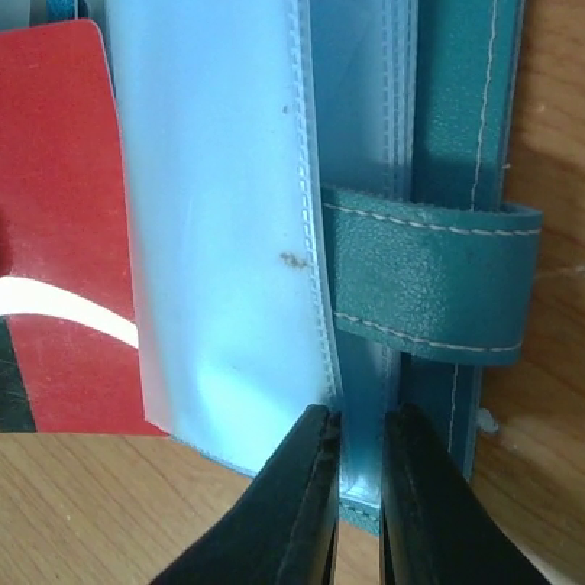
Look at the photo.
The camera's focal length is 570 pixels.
After exchanging the two side halves of this picture, would the right half contain the red credit card @ x=6, y=129?
a) no
b) yes
b) yes
Hit the red credit card @ x=6, y=129 from its left side, as seen in the image: would it move toward the picture's middle?
a) no
b) yes
b) yes
